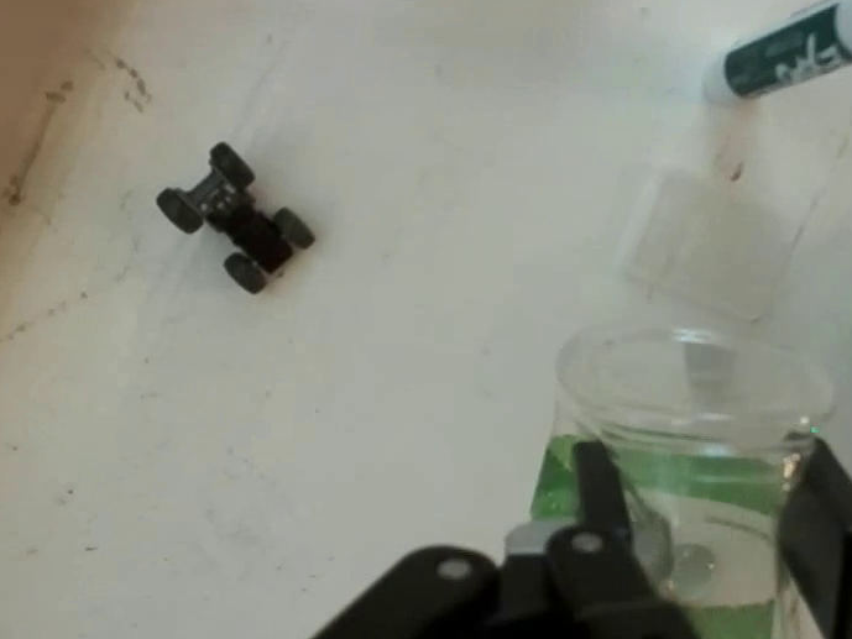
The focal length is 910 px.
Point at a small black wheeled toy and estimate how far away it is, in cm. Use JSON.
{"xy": [266, 235], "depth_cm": 25.8}
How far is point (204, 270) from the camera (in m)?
0.267
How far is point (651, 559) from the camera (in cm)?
17.0
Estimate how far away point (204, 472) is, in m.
0.276
